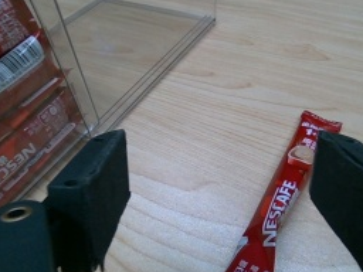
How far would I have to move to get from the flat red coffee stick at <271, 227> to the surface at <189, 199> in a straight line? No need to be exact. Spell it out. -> Five centimetres
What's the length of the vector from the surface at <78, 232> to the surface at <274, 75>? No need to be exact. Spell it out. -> Twenty-one centimetres
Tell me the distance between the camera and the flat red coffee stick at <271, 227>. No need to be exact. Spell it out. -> Fifteen centimetres
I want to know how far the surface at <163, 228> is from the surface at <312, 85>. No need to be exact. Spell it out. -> Sixteen centimetres
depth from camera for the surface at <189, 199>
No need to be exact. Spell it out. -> Eighteen centimetres
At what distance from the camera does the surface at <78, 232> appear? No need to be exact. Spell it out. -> Seven centimetres
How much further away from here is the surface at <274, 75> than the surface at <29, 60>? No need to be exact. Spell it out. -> Nine centimetres
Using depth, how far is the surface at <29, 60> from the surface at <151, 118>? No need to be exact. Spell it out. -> Nine centimetres
